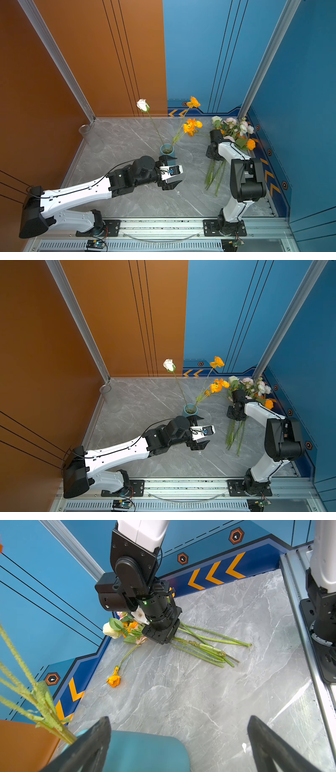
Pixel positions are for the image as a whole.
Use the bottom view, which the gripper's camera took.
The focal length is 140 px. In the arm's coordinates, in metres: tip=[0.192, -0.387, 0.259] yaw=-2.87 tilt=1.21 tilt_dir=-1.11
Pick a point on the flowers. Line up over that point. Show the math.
Flowers: pixel (202, 646)
Spot straight below the gripper: (235, 753)
Offset right in the image ≈ -0.025 m
Offset up in the image ≈ 0.218 m
Image right, in the arm's axes = (cos(yaw), sin(yaw)) = (cos(-2.87), sin(-2.87)) = (-0.963, -0.268)
Image up, in the arm's axes = (-sin(yaw), cos(yaw)) = (0.268, -0.963)
Move = offset right × image right + offset up × image up = -0.025 × (-0.963, -0.268) + 0.218 × (0.268, -0.963) = (0.082, -0.203) m
Goal = tip + move = (0.192, -0.387) + (0.082, -0.203) = (0.274, -0.590) m
Length of the move = √(0.082² + (-0.203)²) = 0.219 m
Lined up to begin with (within 0.02 m)? 0.219 ≥ 0.02, so no
